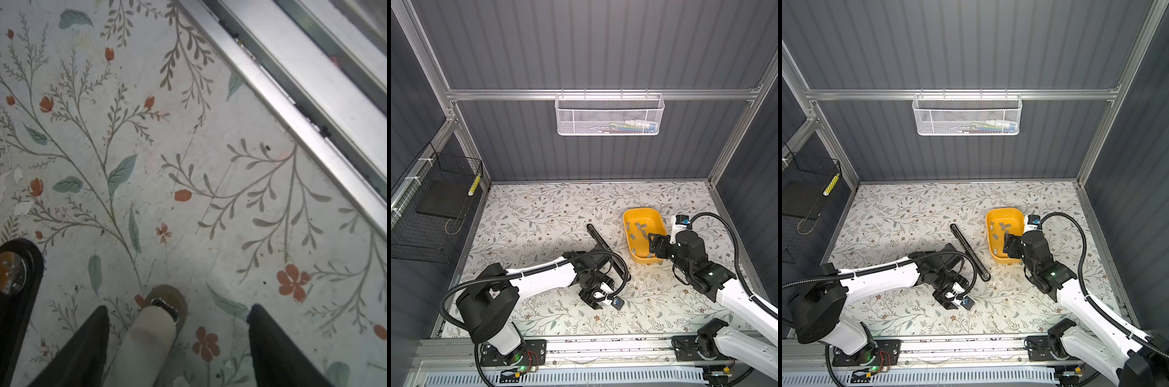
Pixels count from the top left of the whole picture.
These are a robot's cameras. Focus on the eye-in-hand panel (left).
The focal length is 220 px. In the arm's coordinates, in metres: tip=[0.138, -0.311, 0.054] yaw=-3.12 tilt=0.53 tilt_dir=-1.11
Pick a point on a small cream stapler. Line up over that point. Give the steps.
Small cream stapler: at (149, 338)
Where the gripper would land: (192, 280)
Error right in the picture ≈ -0.014 m
Error up in the picture ≈ -0.013 m
Picture right, in the arm's axes = (cos(yaw), sin(yaw)) = (cos(-3.12), sin(-3.12)) = (-1.000, -0.022)
Picture up, in the arm's axes = (-sin(yaw), cos(yaw)) = (0.022, -1.000)
Move = error right × picture right + error up × picture up = -0.014 × (-1.000, -0.022) + (-0.013) × (0.022, -1.000) = (0.014, 0.013) m
Target = tip + move = (0.138, -0.311) + (0.014, 0.013) = (0.152, -0.298) m
Distance to move = √(0.014² + 0.013²) = 0.019 m
Lined up already (within 0.02 m)? 0.019 < 0.02, so yes
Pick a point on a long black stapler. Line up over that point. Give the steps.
Long black stapler: at (12, 301)
Where the gripper would land: (192, 280)
Error right in the picture ≈ -0.128 m
Error up in the picture ≈ -0.020 m
Picture right, in the arm's axes = (cos(yaw), sin(yaw)) = (cos(-3.12), sin(-3.12)) = (-1.000, -0.022)
Picture up, in the arm's axes = (-sin(yaw), cos(yaw)) = (0.022, -1.000)
Move = error right × picture right + error up × picture up = -0.128 × (-1.000, -0.022) + (-0.020) × (0.022, -1.000) = (0.128, 0.023) m
Target = tip + move = (0.138, -0.311) + (0.128, 0.023) = (0.266, -0.288) m
Distance to move = √(0.128² + 0.023²) = 0.130 m
Lined up already (within 0.02 m)? 0.130 ≥ 0.02, so no
